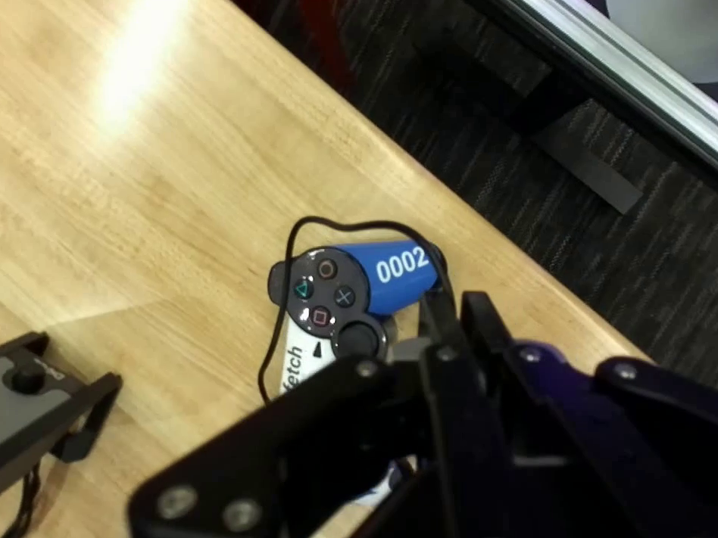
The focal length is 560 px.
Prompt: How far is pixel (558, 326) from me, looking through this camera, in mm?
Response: roughly 322 millimeters

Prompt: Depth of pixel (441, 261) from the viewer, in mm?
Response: roughly 312 millimeters

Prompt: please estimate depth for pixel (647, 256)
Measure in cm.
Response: roughly 124.4 centimeters

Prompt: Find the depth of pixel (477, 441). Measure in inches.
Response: roughly 3.6 inches

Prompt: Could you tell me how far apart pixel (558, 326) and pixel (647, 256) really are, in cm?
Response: roughly 106.5 centimeters

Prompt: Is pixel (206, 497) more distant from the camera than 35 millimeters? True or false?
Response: true

